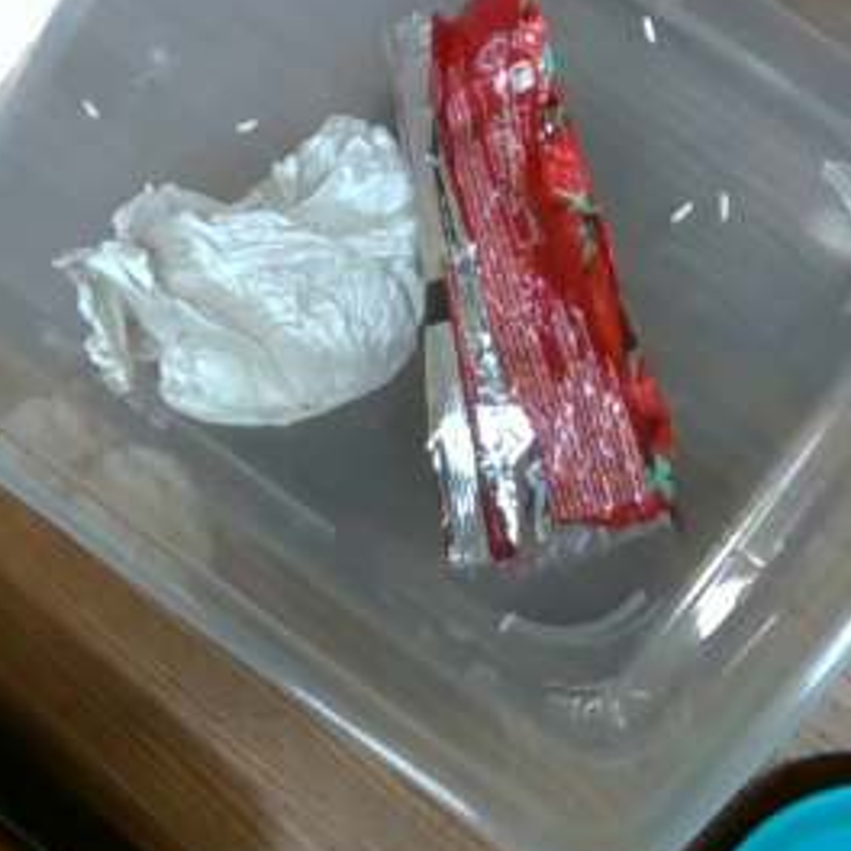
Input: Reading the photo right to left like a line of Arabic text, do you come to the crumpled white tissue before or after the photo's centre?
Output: after
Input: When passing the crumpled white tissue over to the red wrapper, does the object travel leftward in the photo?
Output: no
